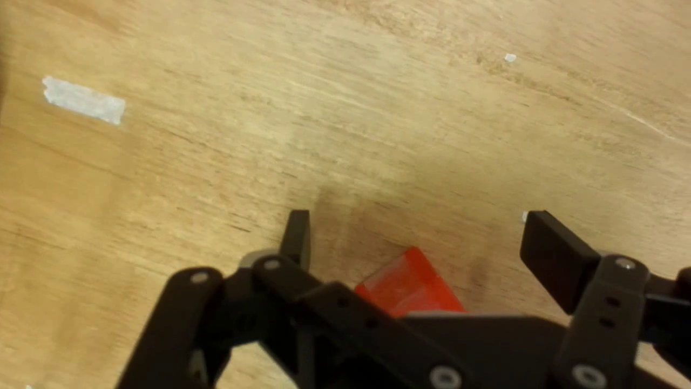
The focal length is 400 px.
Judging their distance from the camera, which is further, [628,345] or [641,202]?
[641,202]

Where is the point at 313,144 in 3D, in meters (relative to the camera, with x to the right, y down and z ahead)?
(-0.017, -0.025, 0.194)

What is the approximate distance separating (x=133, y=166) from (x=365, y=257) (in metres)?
0.125

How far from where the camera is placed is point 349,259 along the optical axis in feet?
0.663

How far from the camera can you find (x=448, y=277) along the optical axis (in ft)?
0.663

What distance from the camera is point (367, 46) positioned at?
0.187 metres

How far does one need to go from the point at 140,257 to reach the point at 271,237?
0.227 ft

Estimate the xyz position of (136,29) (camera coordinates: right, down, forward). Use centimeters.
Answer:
(-10.0, -7.9, 18.8)

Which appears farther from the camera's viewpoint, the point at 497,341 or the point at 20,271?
the point at 20,271

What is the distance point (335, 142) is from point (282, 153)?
2.7cm

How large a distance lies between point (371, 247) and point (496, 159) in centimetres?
7.5

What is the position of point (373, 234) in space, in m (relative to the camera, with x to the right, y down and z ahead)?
(0.013, 0.019, 0.200)

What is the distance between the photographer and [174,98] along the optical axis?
7.57 inches

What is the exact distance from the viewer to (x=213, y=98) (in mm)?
192

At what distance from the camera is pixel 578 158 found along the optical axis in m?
0.192

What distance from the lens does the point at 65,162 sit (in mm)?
199

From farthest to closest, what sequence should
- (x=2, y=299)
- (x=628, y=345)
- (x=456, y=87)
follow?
(x=2, y=299)
(x=456, y=87)
(x=628, y=345)

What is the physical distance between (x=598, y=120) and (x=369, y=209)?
117mm

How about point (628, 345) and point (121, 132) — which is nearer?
point (628, 345)

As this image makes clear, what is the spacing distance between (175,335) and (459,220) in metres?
0.147

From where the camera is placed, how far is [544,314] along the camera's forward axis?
203 mm

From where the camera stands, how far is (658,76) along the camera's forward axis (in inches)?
7.29

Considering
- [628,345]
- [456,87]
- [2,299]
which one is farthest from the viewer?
[2,299]
